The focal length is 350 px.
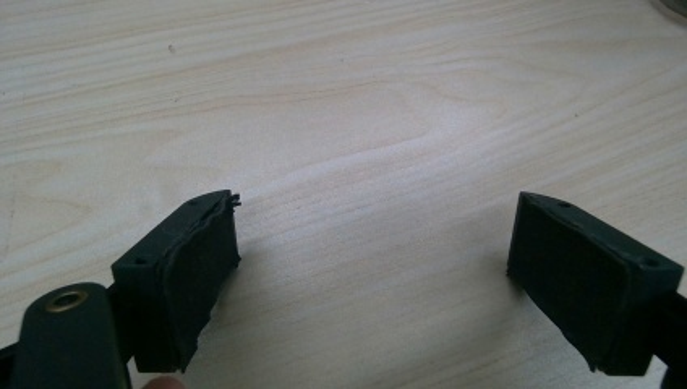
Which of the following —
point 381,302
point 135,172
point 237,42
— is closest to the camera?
point 381,302

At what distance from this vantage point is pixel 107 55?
145 millimetres

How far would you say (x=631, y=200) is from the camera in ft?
0.369

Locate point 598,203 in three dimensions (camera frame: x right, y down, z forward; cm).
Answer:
(8.2, 0.3, 11.2)

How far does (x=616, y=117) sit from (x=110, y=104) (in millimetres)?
189

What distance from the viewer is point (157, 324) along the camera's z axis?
6.2cm

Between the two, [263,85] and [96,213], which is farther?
[263,85]

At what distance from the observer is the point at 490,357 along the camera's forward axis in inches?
3.61

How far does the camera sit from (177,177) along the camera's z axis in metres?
0.118

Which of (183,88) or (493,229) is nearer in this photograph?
(493,229)

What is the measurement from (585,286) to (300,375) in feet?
0.225

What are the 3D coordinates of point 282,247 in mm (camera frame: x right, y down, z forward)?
(-18, 16, 106)

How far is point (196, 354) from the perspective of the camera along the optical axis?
0.093 m

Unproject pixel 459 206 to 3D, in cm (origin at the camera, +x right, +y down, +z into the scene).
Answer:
(3.7, 0.4, 11.2)

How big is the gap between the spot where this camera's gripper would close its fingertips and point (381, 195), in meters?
0.008

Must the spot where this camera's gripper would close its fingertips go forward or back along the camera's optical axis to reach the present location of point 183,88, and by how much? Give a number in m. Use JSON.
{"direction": "forward", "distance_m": 0.023}

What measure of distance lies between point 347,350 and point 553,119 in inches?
4.27

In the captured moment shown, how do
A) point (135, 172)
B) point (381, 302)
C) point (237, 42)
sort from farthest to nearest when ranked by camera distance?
1. point (237, 42)
2. point (135, 172)
3. point (381, 302)

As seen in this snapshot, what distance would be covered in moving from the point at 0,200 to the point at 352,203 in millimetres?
115

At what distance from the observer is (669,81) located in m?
0.137

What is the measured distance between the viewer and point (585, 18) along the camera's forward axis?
155mm

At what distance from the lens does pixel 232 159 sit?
121mm

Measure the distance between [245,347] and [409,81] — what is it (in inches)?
4.27

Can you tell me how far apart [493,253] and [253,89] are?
0.103 m

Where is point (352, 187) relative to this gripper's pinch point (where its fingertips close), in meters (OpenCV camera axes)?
(-0.007, -0.010, 0.002)

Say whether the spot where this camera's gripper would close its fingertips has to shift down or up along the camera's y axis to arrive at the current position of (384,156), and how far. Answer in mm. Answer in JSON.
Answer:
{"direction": "up", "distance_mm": 21}
